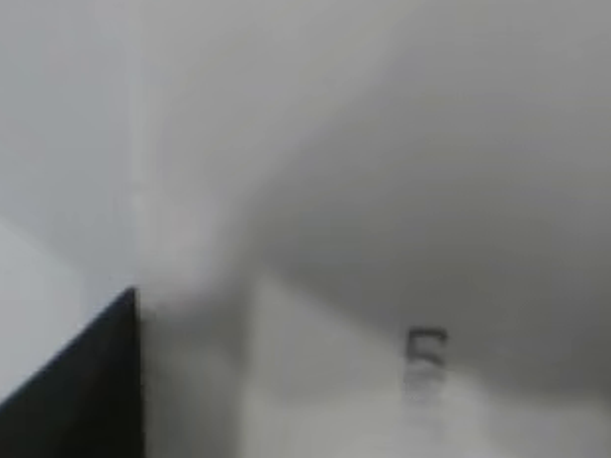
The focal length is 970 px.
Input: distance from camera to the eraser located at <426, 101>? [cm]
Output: 9.3 cm
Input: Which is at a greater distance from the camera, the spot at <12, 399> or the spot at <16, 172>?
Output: The spot at <16, 172>
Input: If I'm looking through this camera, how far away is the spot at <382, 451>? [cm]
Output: 10.3 cm
